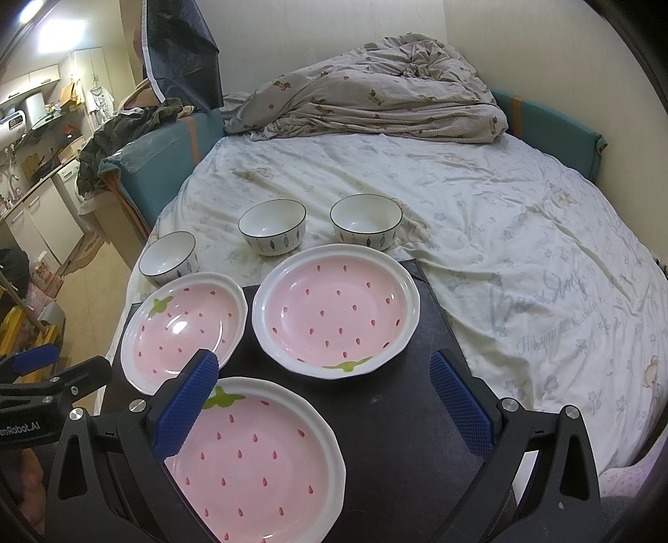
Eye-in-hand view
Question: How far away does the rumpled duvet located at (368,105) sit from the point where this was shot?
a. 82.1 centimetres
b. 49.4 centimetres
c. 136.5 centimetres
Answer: a.

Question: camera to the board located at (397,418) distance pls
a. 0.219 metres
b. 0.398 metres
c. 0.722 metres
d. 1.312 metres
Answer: a.

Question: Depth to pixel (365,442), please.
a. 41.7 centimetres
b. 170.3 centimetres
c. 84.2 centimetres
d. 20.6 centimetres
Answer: d.

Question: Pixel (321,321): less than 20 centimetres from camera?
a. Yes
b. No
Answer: b.

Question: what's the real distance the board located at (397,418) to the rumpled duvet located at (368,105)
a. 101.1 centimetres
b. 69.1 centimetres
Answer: a.

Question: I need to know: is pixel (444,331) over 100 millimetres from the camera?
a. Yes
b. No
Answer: a.

